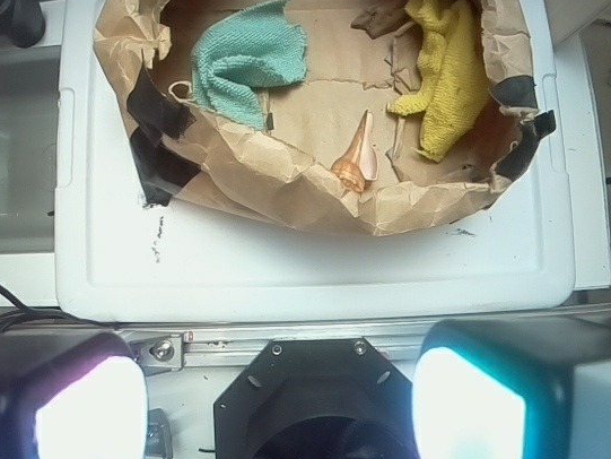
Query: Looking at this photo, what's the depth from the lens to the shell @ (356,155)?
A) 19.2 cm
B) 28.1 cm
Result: B
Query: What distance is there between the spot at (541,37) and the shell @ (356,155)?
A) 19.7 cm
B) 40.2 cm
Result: A
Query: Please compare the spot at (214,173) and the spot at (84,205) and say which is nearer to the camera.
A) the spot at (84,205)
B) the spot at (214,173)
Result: B
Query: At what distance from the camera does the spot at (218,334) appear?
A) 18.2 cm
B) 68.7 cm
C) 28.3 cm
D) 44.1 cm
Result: C
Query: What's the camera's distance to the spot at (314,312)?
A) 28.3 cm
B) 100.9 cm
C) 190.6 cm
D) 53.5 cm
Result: A
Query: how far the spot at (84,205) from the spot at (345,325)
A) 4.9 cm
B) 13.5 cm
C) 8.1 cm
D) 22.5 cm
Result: D
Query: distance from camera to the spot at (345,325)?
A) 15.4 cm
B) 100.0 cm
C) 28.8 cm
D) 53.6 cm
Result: C
